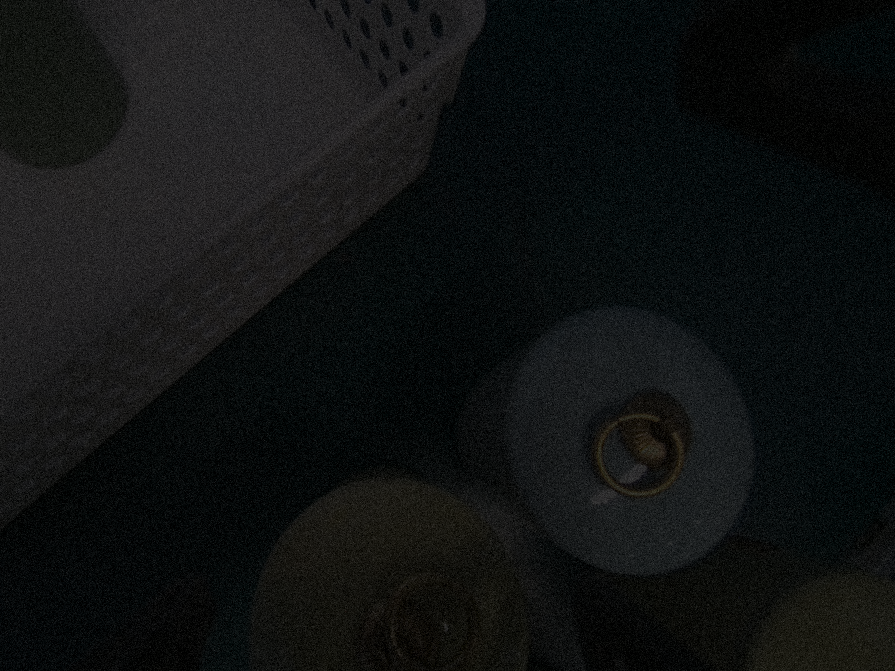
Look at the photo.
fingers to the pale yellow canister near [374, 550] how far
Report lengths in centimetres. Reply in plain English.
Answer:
About 1.0 cm from the pale yellow canister near [374, 550].
